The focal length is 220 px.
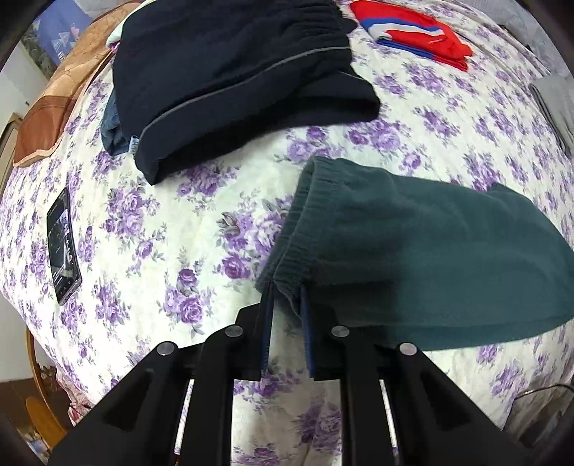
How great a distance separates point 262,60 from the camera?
0.392ft

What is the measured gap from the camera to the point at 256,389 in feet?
0.434

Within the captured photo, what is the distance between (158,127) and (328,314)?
151 millimetres

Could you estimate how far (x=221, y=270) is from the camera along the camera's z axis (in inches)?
6.11

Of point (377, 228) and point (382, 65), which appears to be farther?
point (382, 65)

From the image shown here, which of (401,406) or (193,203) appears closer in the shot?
(401,406)

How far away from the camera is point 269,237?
157mm

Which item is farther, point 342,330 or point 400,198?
point 400,198

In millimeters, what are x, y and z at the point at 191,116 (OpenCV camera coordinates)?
(-61, -78, 120)

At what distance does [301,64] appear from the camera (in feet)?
0.418

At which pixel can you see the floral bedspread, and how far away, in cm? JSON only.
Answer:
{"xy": [215, 200], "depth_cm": 17.1}

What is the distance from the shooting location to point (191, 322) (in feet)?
0.489

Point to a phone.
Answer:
[62, 247]

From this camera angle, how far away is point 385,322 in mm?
136

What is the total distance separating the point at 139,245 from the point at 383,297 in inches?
8.09

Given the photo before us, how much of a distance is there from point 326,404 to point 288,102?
24.1 centimetres

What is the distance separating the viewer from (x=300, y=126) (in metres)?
0.176

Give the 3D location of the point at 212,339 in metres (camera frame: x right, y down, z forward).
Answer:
(-0.026, 0.037, 0.070)

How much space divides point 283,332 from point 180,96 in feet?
0.576
